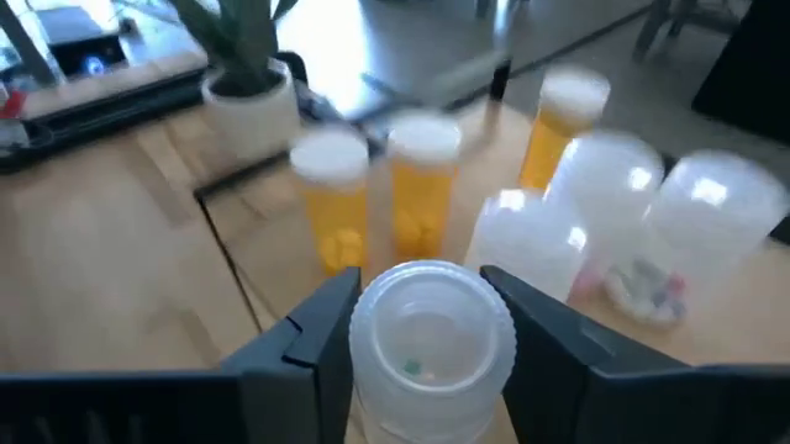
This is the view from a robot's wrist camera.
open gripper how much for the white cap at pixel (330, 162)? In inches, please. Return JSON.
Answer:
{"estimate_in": 1.0}
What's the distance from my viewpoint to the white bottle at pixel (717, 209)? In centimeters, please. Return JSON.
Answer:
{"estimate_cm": 12.2}
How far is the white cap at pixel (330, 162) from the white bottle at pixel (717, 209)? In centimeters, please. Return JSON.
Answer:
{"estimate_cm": 12.1}
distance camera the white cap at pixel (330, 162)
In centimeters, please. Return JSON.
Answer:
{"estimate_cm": 13.0}
